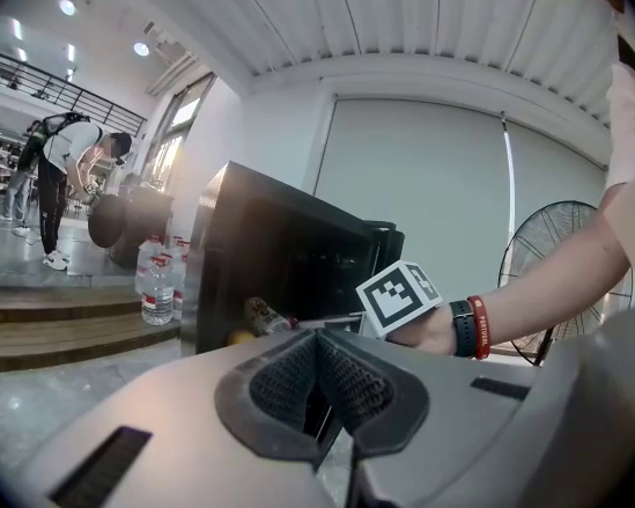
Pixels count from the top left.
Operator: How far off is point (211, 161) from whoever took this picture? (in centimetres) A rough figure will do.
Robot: About 199 centimetres
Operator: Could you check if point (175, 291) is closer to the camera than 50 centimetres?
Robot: No
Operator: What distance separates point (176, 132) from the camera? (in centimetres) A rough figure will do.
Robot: About 320 centimetres
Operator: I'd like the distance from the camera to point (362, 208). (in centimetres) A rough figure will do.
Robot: About 152 centimetres
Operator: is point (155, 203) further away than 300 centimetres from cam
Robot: No
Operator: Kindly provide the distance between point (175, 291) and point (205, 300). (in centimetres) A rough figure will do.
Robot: About 147 centimetres
